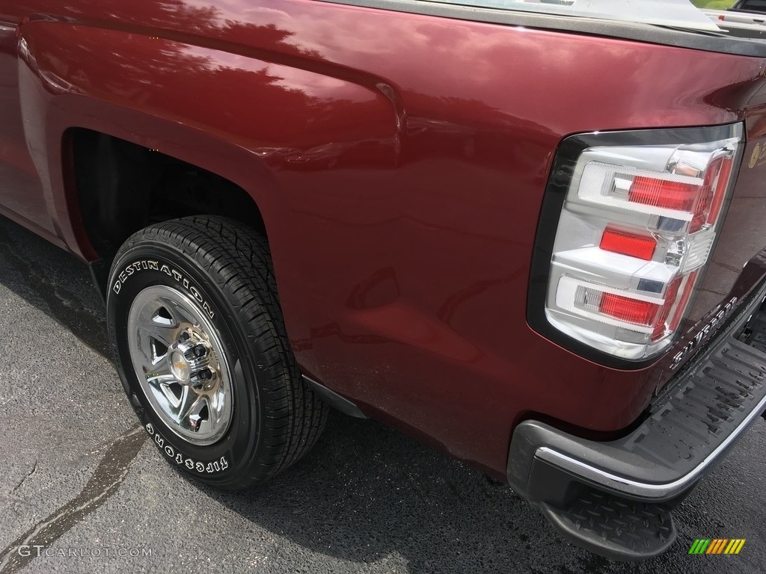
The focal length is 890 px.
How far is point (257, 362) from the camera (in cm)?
218.1
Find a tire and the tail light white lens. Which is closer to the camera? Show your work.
Tire: pixel (210, 351), depth ~ 234.9 cm
Tail light white lens: pixel (633, 234), depth ~ 166.8 cm
Comparison: 166.8 < 234.9
Answer: tail light white lens
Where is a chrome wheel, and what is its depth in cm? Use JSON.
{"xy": [180, 364], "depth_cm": 241.5}
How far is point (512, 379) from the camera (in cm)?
181.6
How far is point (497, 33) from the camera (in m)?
1.703
